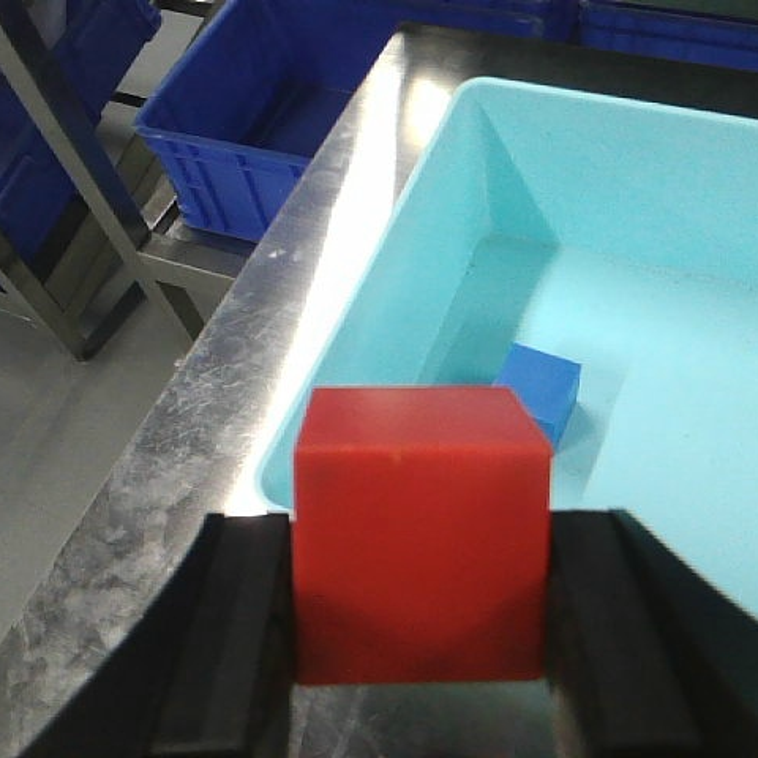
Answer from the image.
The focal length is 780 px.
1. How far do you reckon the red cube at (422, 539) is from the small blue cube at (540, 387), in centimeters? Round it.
roughly 26 cm
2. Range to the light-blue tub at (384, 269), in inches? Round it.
roughly 13 in
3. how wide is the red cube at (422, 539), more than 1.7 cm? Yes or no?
yes
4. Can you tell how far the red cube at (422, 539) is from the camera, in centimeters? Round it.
roughly 10 cm
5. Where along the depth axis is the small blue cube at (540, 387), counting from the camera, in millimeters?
roughly 353 mm
